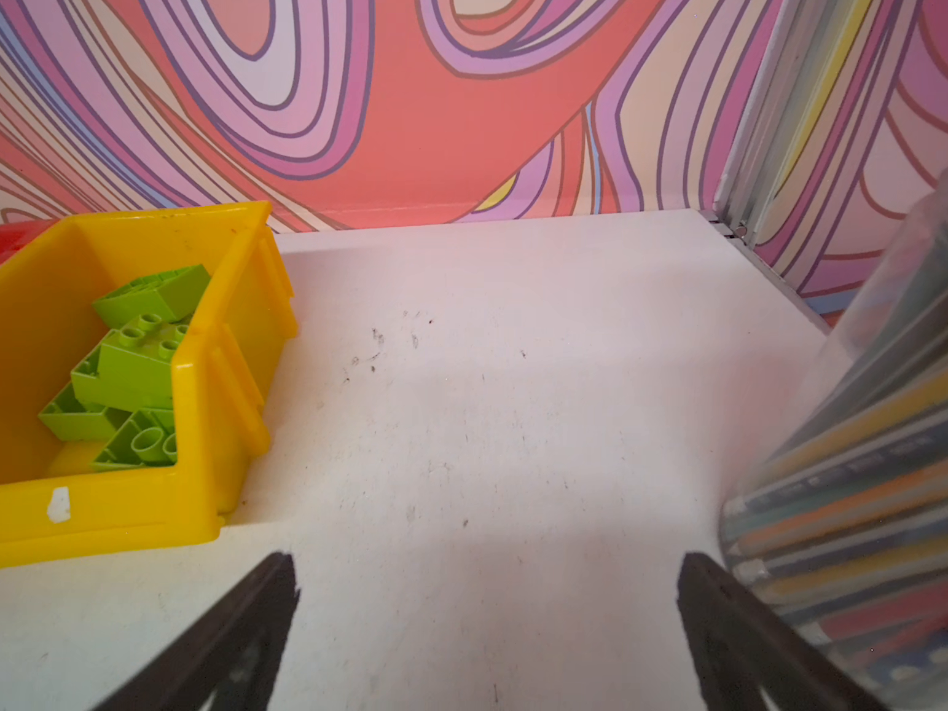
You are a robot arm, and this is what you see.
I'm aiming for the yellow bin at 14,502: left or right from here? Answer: Easy: left.
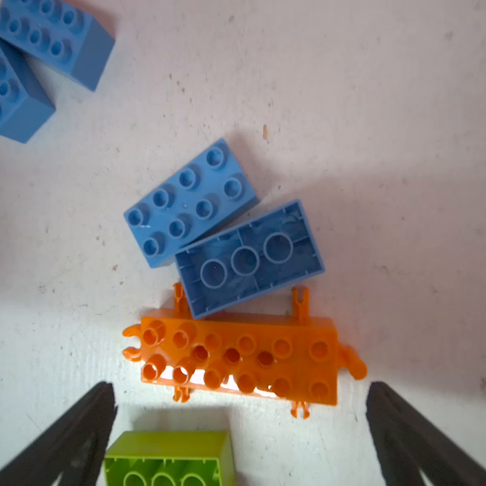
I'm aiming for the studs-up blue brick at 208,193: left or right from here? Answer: Easy: left.
